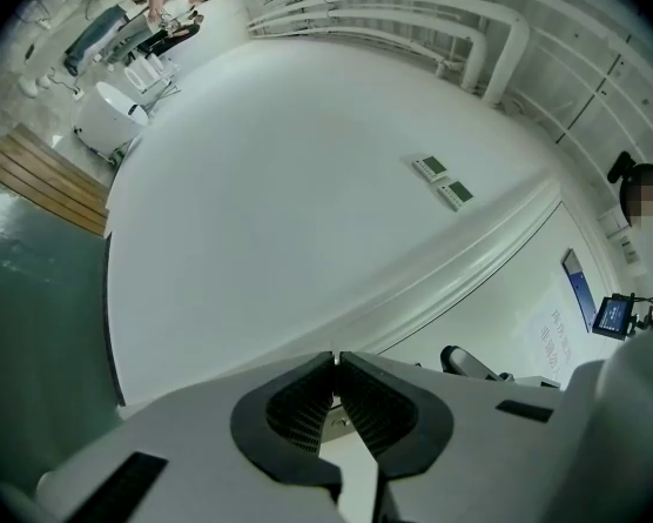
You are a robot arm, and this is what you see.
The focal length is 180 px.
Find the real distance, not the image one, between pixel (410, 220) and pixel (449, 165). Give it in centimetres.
26.1 cm
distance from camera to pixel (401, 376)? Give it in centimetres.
6.8 cm
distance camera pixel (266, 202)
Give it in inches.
19.3 in
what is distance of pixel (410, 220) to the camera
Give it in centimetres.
40.4 cm
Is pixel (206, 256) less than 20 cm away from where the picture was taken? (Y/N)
N
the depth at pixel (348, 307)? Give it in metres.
0.355 m
